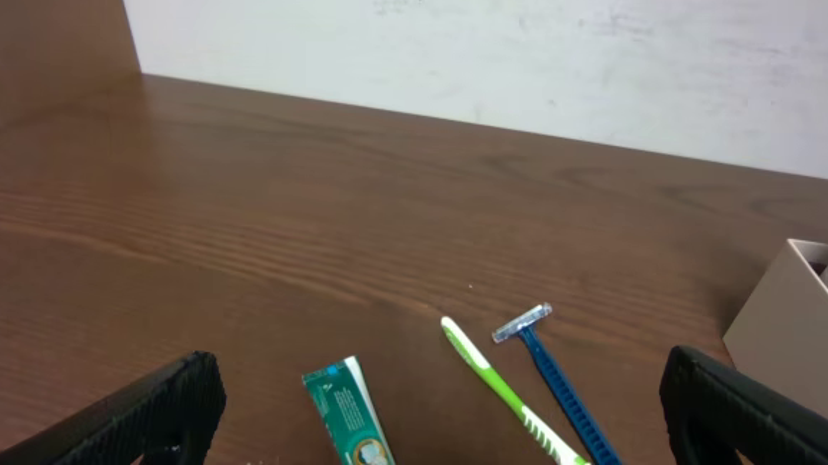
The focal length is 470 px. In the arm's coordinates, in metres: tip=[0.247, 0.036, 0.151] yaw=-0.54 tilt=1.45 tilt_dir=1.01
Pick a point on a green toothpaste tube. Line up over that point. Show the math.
Green toothpaste tube: pixel (336, 387)
Spot straight below the gripper: below the image
Offset right in the image ≈ -0.037 m
Offset up in the image ≈ 0.104 m
Image right, in the arm's axes = (cos(yaw), sin(yaw)) = (cos(-0.54), sin(-0.54)) = (0.858, -0.514)
Image up, in the arm's axes = (-sin(yaw), cos(yaw)) = (0.514, 0.858)
Move = offset right × image right + offset up × image up = -0.037 × (0.858, -0.514) + 0.104 × (0.514, 0.858) = (0.022, 0.108) m
New position = tip + move = (0.247, 0.036) + (0.022, 0.108) = (0.269, 0.144) m
Length of the move = √(0.022² + 0.108²) = 0.110 m
Lined up before the move (within 0.02 m)? 0.110 ≥ 0.02, so no
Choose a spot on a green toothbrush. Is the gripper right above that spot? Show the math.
Green toothbrush: pixel (552, 444)
Spot straight below the gripper: below the image
Offset right in the image ≈ 0.082 m
Offset up in the image ≈ 0.076 m
Image right, in the arm's axes = (cos(yaw), sin(yaw)) = (cos(-0.54), sin(-0.54)) = (0.858, -0.514)
Image up, in the arm's axes = (-sin(yaw), cos(yaw)) = (0.514, 0.858)
Move = offset right × image right + offset up × image up = 0.082 × (0.858, -0.514) + 0.076 × (0.514, 0.858) = (0.109, 0.023) m
New position = tip + move = (0.247, 0.036) + (0.109, 0.023) = (0.356, 0.059) m
Length of the move = √(0.109² + 0.023²) = 0.111 m
Lined up (within 0.02 m)? 0.111 ≥ 0.02, so no
